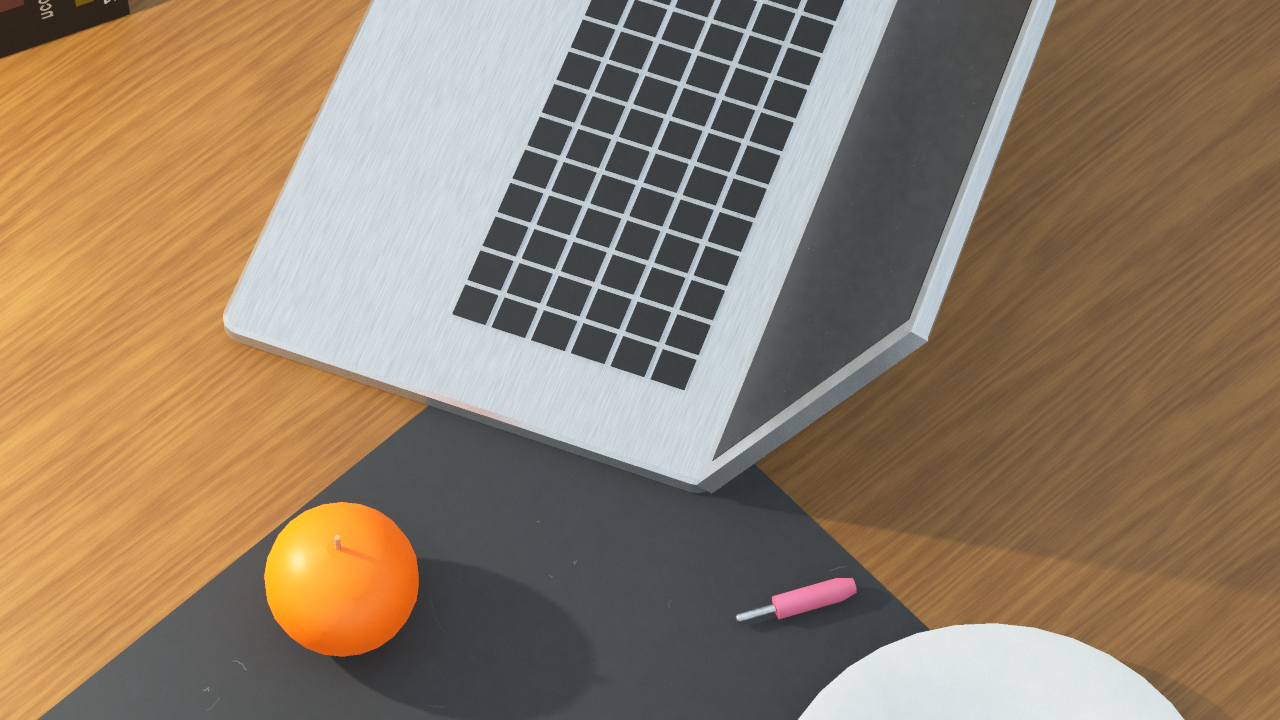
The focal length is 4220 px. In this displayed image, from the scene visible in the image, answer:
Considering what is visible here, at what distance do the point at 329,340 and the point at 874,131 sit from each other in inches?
10.29

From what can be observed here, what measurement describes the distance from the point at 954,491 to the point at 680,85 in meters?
0.237

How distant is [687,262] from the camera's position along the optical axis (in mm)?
1913

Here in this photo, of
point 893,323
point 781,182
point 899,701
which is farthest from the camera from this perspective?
point 781,182

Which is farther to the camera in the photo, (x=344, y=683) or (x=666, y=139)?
(x=666, y=139)

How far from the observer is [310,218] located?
192.3 cm

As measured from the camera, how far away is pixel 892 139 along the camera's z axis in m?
1.853

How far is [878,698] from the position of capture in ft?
5.948

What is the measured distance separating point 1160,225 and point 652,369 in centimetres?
24.8

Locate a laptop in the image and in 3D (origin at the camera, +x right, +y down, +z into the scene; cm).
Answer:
[638,212], at (-0.1, -6.7, 192.6)

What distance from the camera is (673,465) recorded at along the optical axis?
1.865m

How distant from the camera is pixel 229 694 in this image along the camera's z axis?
1.824m

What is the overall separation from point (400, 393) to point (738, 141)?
19.9 cm

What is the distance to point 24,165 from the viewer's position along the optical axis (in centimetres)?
195.0

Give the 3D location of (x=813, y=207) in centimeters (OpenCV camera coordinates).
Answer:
(7.9, -6.9, 192.2)

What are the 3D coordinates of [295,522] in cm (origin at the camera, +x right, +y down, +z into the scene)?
(-14.7, 7.0, 180.7)

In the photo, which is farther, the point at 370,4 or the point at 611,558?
the point at 370,4

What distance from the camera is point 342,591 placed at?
5.856 ft
